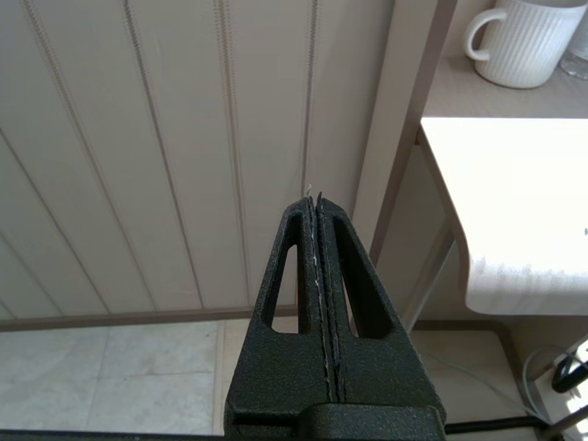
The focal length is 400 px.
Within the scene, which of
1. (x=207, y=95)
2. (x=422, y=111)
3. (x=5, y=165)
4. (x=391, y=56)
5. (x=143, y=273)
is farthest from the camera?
(x=143, y=273)

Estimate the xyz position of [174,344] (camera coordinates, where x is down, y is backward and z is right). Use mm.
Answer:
(338, -1059, -326)

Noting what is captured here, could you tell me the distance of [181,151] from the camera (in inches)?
28.01

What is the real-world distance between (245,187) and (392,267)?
38.7 centimetres

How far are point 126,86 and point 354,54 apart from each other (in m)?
0.353

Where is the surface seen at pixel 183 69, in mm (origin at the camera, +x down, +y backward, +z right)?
(-227, -594, -167)

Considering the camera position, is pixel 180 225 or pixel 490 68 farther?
pixel 180 225

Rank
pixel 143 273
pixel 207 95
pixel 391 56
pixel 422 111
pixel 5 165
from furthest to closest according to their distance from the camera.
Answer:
pixel 143 273 > pixel 5 165 > pixel 207 95 > pixel 391 56 > pixel 422 111

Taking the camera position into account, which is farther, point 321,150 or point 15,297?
point 15,297

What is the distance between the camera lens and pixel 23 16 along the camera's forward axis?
528mm

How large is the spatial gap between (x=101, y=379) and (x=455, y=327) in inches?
38.07

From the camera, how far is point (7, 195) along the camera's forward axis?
2.567 ft

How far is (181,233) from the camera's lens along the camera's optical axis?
88.5cm

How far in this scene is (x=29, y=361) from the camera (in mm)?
1036

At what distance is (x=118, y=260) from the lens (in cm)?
95.7

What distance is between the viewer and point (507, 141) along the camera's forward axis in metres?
0.411

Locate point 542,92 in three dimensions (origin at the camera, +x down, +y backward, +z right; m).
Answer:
(-0.151, -0.478, 0.293)

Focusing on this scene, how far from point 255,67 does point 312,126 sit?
0.458 ft

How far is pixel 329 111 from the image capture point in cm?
65.5

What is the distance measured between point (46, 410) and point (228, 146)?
0.827 m

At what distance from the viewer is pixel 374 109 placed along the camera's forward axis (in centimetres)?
64.6

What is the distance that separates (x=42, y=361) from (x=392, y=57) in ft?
3.697

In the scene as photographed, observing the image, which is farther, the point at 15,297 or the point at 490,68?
the point at 15,297
